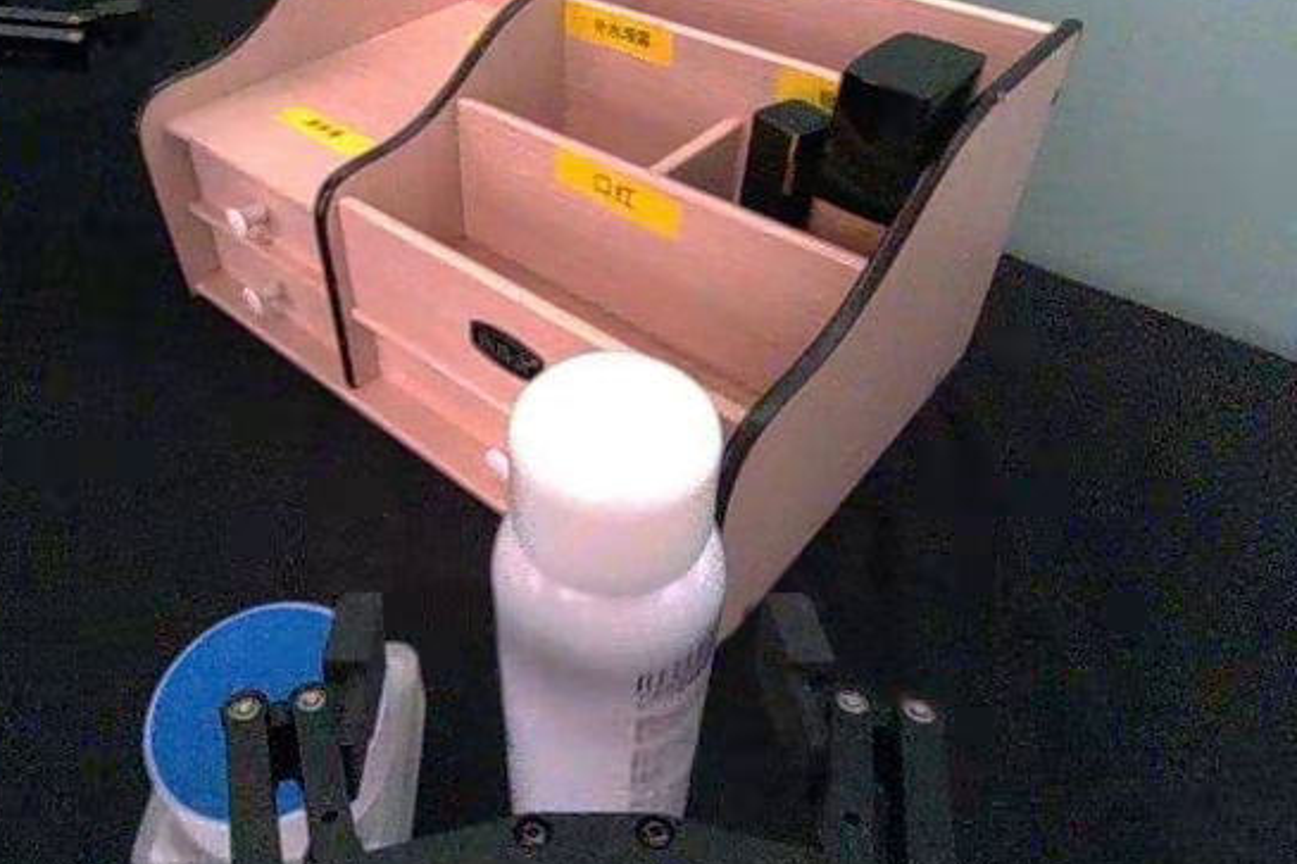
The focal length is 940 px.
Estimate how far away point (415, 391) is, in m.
0.352
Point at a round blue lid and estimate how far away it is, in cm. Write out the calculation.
Location: (262, 648)
Edges: (166, 791), (291, 603)
Apparent size = √((291 − 166)² + (791 − 603)²) = 226 px
Actual size ≈ 4.9 cm
Depth = focal length × actual size ÷ apparent size = 940 × 4.9 ÷ 226 = 20.4 cm
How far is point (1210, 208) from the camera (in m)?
0.377
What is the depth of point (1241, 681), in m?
0.268
